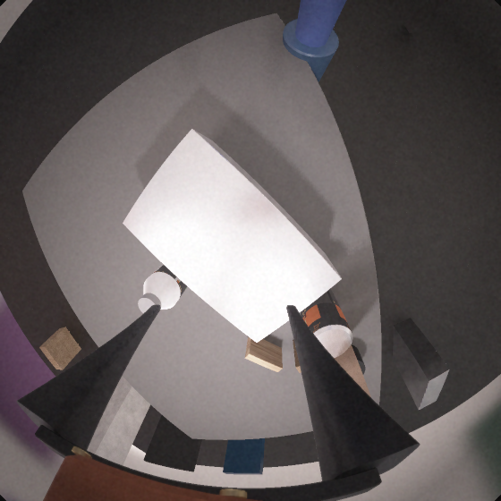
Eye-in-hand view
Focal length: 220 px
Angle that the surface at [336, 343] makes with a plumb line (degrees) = 90
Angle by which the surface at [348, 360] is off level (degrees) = 90
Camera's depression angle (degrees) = 70
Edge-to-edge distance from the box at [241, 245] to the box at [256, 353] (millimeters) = 64
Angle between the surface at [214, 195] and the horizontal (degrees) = 0
